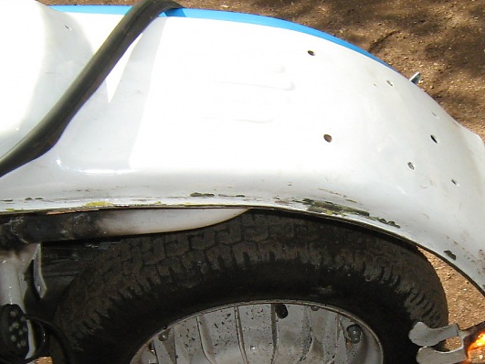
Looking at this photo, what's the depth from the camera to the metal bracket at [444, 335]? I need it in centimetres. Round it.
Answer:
131cm
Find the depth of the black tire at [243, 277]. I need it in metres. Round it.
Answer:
1.22m
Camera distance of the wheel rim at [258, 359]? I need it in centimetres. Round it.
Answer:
137cm
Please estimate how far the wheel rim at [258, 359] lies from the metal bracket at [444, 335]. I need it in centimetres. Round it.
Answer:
24cm
